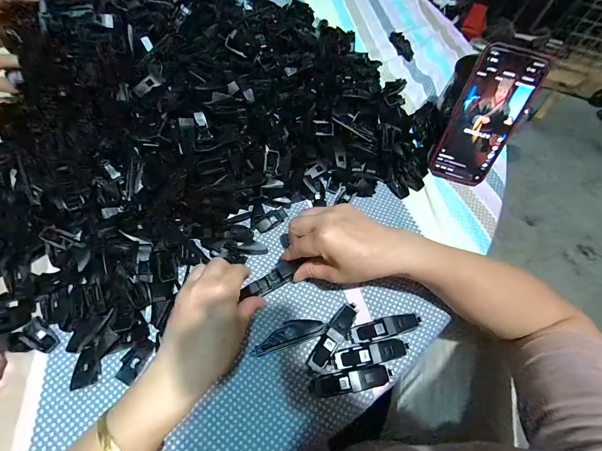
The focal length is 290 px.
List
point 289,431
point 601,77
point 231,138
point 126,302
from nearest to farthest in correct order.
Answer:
point 289,431 < point 126,302 < point 231,138 < point 601,77

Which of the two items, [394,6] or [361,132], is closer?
[361,132]

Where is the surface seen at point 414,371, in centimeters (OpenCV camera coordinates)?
(16.6, 21.4, 42.1)

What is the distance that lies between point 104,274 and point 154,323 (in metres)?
0.08

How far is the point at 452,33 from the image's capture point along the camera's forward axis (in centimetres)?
58.7

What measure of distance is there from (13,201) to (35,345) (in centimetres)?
17.2

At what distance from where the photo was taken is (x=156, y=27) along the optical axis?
1.411 ft

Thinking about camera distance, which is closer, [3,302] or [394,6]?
[3,302]

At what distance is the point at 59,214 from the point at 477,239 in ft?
1.66

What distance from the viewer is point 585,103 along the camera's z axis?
191.9cm

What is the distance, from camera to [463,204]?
38.8 centimetres

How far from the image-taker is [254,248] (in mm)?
340

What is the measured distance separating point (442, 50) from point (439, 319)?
514 millimetres

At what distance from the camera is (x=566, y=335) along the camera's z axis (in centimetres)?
27.1

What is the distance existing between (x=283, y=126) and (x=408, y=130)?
0.633ft

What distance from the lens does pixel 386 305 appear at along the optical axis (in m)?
0.32

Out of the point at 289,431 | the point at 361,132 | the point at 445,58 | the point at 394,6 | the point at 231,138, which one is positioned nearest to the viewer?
the point at 289,431

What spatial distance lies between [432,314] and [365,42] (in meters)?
0.52

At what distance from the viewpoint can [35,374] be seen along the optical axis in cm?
27.5

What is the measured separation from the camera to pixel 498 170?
1.385 feet

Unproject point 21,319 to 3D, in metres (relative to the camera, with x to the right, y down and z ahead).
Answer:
(-0.285, 0.096, 0.293)

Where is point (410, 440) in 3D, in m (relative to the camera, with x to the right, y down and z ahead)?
(0.153, 0.298, 0.398)

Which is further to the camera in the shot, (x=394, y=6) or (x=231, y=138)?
(x=394, y=6)
